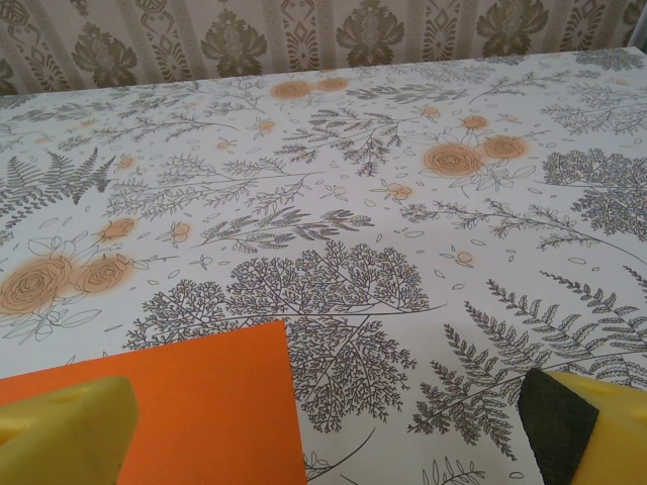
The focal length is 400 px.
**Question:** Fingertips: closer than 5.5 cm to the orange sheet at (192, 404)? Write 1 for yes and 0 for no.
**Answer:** 0

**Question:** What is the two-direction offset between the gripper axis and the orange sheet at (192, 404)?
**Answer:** 6.1 cm to the left / 6.8 cm down

